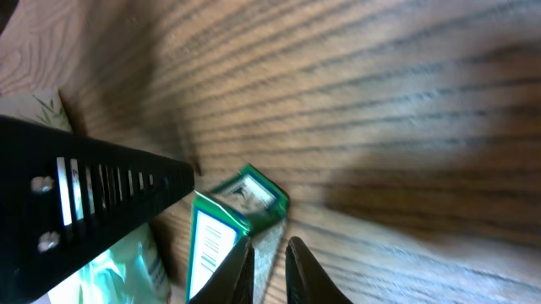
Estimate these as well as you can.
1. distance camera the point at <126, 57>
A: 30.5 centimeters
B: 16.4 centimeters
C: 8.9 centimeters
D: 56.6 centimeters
B
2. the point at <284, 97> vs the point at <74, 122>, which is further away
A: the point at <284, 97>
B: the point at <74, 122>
B
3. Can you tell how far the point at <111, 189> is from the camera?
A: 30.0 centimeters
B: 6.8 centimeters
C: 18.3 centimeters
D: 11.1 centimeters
D
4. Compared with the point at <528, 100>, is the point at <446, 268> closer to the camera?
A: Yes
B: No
B
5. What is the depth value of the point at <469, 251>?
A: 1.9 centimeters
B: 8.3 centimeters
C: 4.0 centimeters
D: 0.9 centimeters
B
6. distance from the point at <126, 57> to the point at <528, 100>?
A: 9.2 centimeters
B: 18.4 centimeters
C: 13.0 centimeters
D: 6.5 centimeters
B
